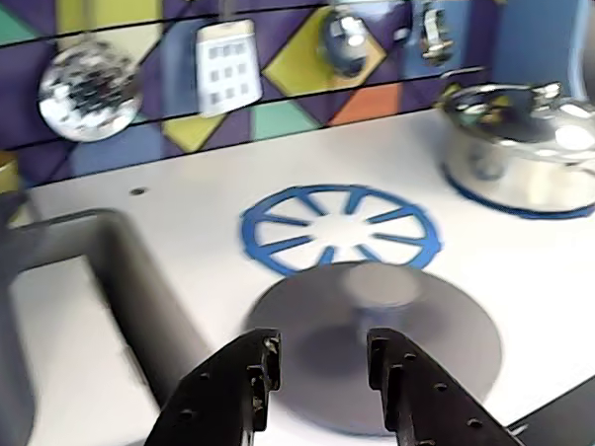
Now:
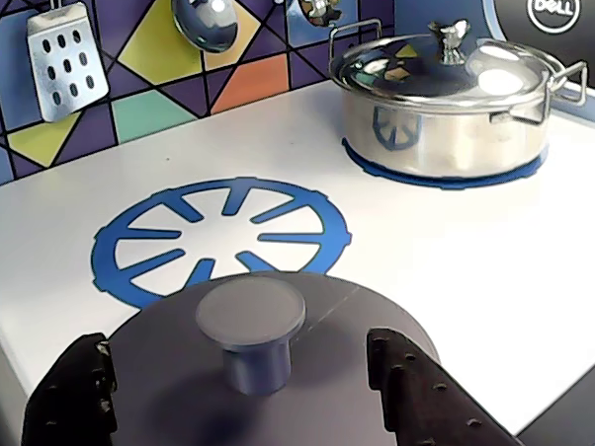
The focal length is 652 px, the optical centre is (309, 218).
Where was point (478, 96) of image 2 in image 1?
[558, 148]
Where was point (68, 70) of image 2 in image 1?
[228, 76]
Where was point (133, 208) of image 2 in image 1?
[271, 197]
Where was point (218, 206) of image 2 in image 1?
[340, 206]
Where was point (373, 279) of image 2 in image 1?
[458, 279]
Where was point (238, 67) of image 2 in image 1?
[359, 90]
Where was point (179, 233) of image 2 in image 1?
[308, 223]
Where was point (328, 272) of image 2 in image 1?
[423, 269]
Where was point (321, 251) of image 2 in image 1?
[422, 252]
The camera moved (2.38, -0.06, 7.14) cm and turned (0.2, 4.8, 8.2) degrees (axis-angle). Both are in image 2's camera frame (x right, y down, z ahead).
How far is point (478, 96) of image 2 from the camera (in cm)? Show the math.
Match in image 1: (558, 148)
Lens distortion: small
Without the rotation = (558, 148) rotated by (-0.2, -4.8, -8.2) degrees = (485, 122)
Disparity in y = 122 - 96 = 26 px
Pixels from centre = 122 - 218 = -96 px
Depth = (focal length · move down - pixels from centre · move ahead) / disparity = (652 · (-0.06) - (-96) · 7.14) / 26 = (-39.12 - (-685.44)) / 26 = 646.32 / 26 = 24.9 cm
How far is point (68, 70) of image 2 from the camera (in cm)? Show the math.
Match in image 1: (228, 76)
Lens distortion: too large to triangulate
Depth by eye ≈ 29.8 cm
